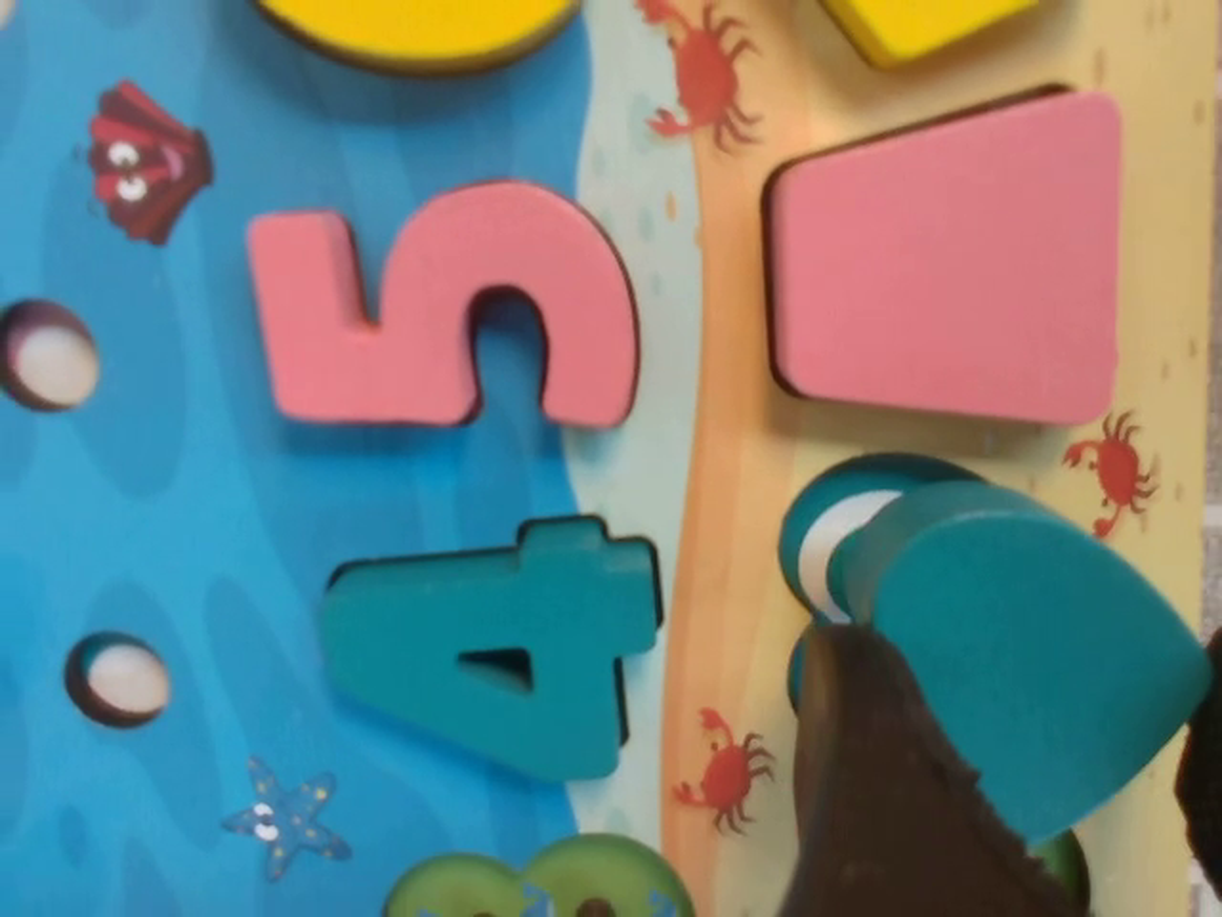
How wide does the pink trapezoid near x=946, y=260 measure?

34 mm

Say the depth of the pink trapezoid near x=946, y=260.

116 mm

